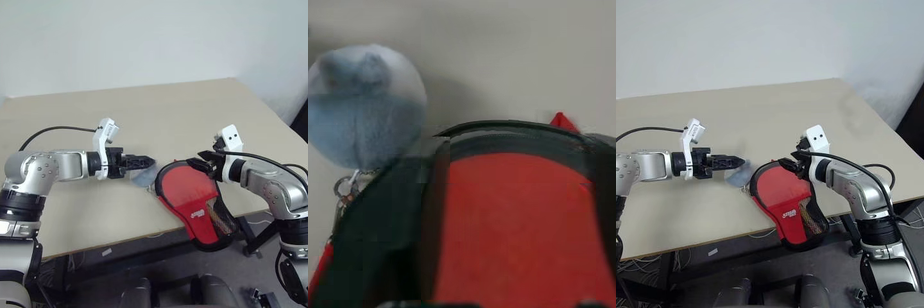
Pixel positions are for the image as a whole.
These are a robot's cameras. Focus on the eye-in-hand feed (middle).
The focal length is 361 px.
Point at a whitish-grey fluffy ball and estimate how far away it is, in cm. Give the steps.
Pixel: (362, 105)
Endpoints: (317, 149), (407, 59)
Span in the image = √((407 - 317)² + (149 - 59)²) = 127 px
True span ≈ 7.0 cm
Distance = focal length × true span / span in the image = 361 × 7.0 / 127 = 19.9 cm
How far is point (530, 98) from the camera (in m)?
0.241
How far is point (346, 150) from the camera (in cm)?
19.2
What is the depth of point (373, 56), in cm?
19.5
